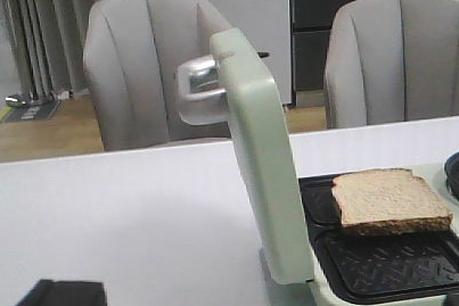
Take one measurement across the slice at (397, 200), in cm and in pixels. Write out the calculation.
Real size: about 10.4 cm
Edges: (337, 204), (440, 198)
Size in pixels = sqrt((440 - 337)^2 + (204 - 198)^2) = 103 px
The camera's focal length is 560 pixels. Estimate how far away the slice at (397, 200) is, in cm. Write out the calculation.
Distance from the camera = focal length * real size / size in pixels = 560 * 10.4 / 103 = 56.5 cm
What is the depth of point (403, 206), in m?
0.559
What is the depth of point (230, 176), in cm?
81.9
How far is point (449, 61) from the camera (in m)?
1.441
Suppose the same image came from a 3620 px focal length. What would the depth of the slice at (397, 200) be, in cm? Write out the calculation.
Distance from the camera = focal length * real size / size in pixels = 3620 * 10.4 / 103 = 365.5 cm
